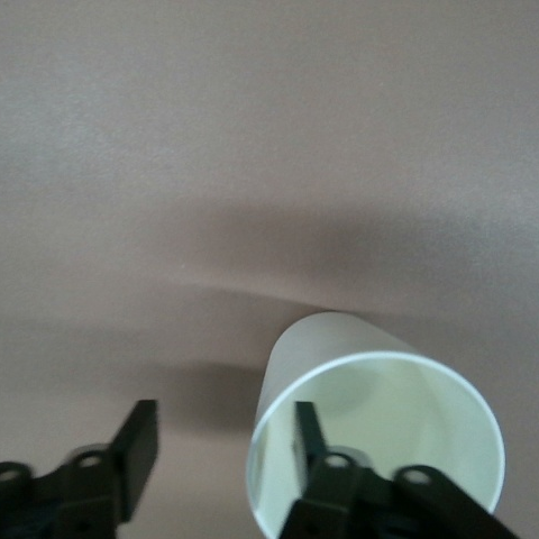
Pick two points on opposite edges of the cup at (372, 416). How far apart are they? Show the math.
Real size: about 7.2 cm
Edge pixels: (253, 431), (485, 402)
Apparent size = sqrt((485 - 253)^2 + (431 - 402)^2) = 234 px
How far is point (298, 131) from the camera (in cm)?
18.9
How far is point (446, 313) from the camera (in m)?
0.207
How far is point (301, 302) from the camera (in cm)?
20.3
